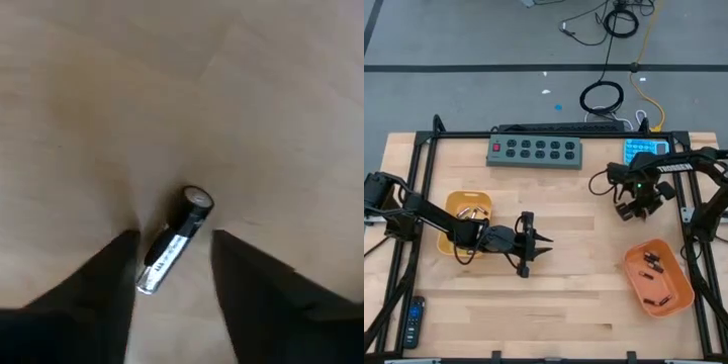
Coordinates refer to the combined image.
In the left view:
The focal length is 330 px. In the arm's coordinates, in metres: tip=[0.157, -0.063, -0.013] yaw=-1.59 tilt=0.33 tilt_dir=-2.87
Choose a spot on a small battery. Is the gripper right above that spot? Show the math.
Small battery: pixel (174, 238)
Where the gripper would land: (177, 239)
Offset right in the image: about -0.003 m
Offset up in the image: about 0.009 m
Image right, in the arm's axes = (cos(yaw), sin(yaw)) = (cos(-1.59), sin(-1.59)) = (-0.019, -1.000)
Image up, in the arm's axes = (-sin(yaw), cos(yaw)) = (1.000, -0.019)
Move = offset right * image right + offset up * image up = -0.003 * (-0.019, -1.000) + 0.009 * (1.000, -0.019) = (0.009, 0.003) m
New position = tip + move = (0.157, -0.063) + (0.009, 0.003) = (0.166, -0.060) m
Distance to move = sqrt(0.009^2 + 0.003^2) = 0.009 m
Lined up (within 0.02 m)? 0.009 < 0.02, so yes
